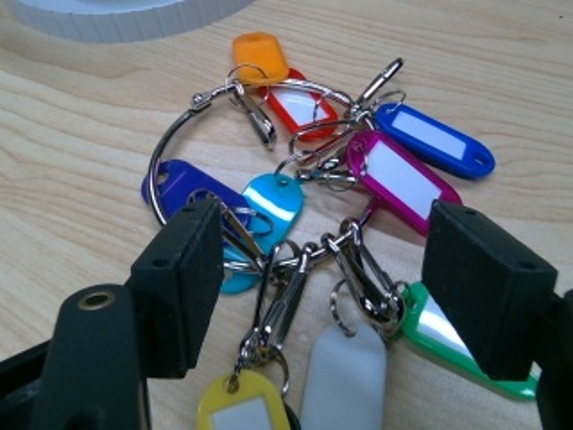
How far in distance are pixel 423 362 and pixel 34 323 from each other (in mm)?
121

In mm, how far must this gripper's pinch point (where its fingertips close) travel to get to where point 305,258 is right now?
17

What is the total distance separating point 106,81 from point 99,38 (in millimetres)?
30

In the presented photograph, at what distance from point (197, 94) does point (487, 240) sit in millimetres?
133

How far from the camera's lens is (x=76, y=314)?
0.062 metres

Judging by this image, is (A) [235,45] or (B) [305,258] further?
(A) [235,45]

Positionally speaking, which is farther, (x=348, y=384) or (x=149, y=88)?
(x=149, y=88)

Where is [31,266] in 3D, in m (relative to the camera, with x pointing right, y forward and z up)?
(-0.087, 0.134, -0.018)

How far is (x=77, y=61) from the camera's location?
186mm

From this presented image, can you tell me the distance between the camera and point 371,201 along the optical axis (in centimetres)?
13.7

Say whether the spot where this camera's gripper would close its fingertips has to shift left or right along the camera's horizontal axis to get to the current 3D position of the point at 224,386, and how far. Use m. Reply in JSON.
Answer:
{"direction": "left", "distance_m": 0.026}

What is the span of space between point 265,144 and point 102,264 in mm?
74

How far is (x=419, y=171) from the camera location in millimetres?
134

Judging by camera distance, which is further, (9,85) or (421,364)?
(9,85)

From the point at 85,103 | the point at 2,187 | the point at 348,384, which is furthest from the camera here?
the point at 85,103

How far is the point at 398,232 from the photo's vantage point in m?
0.134

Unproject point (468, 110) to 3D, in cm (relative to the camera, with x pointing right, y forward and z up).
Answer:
(7.6, 16.0, 4.4)

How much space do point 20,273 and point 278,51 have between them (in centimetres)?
13.3

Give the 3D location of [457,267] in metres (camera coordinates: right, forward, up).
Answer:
(0.036, 0.081, -0.011)

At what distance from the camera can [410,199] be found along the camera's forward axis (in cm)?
13.1

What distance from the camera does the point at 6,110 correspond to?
0.564 feet

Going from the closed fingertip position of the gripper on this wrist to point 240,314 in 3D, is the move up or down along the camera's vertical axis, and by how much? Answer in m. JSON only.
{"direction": "down", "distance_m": 0.025}

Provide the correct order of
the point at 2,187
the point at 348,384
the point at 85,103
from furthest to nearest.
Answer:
the point at 85,103 > the point at 2,187 > the point at 348,384

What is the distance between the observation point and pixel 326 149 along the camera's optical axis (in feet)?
0.477

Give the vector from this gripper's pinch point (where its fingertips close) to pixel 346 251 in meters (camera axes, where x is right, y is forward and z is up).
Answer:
(0.009, 0.014, -0.005)

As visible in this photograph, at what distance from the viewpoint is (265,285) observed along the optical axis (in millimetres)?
123

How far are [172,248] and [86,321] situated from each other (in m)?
0.019
